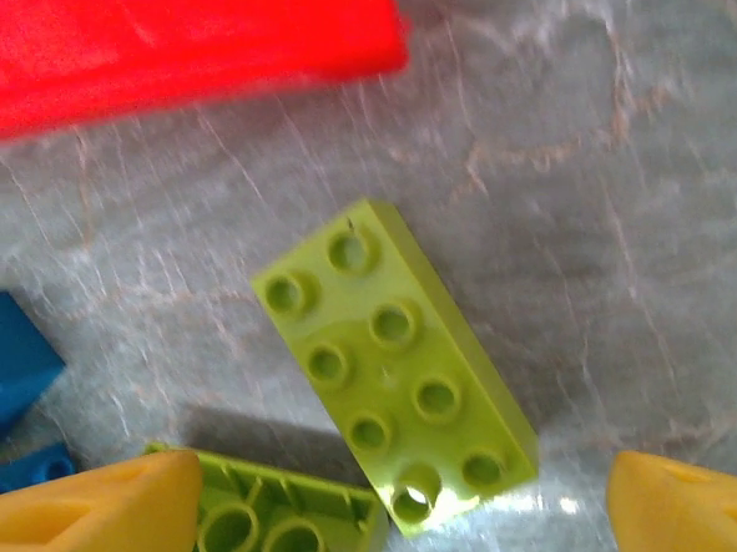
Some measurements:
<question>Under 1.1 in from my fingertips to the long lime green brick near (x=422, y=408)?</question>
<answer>yep</answer>
